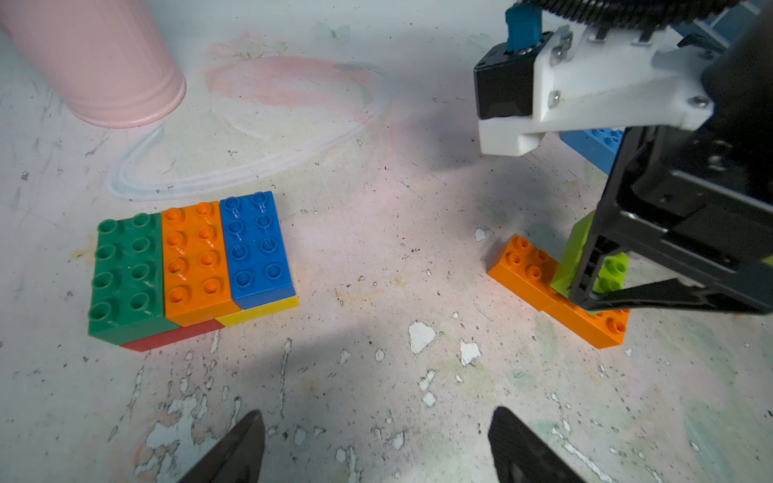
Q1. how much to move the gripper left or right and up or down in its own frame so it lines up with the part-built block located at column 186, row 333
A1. Left by 11 cm / down by 2 cm

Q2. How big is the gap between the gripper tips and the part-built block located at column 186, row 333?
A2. About 13 cm

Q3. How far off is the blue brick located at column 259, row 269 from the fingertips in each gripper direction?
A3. Left by 7 cm / up by 1 cm / forward by 7 cm

